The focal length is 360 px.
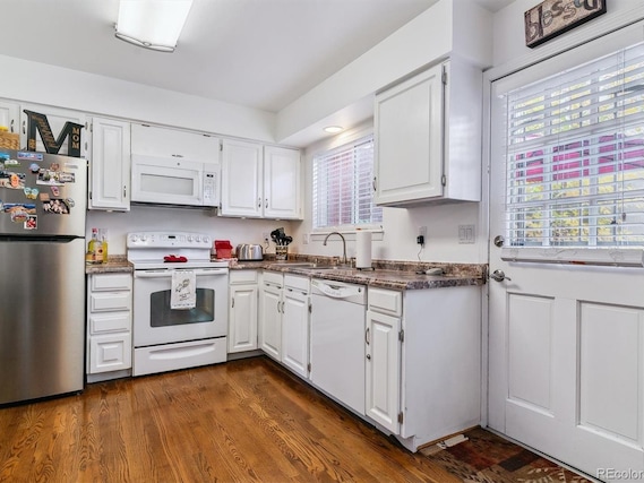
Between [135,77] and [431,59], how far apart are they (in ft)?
7.83

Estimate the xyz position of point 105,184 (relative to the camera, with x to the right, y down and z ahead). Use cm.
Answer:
(-180, -47, 295)

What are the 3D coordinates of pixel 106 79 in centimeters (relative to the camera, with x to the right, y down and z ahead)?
(-180, -135, 297)

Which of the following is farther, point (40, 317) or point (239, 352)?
point (239, 352)

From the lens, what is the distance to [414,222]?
8.53 feet

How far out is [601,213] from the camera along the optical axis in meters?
1.70

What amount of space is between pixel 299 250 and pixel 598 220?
9.07 feet

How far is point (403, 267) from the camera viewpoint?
2668 mm

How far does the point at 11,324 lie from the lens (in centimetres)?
230

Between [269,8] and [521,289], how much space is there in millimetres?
2130

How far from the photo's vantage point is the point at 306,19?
2.22m

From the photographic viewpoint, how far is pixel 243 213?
11.9 feet

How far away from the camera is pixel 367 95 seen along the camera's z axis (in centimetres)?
254

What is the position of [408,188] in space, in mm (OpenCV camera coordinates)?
(524, -326, 2253)

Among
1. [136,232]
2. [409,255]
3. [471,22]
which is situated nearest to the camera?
[471,22]

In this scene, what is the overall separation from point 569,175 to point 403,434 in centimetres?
152

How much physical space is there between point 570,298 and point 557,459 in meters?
0.81

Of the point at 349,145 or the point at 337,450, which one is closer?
the point at 337,450

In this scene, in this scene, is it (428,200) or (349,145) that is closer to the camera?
(428,200)

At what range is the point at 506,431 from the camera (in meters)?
2.07

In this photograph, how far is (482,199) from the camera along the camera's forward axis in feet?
7.15

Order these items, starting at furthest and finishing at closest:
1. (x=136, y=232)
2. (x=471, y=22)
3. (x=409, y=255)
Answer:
(x=136, y=232) > (x=409, y=255) > (x=471, y=22)

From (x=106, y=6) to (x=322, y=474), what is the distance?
2.77 m
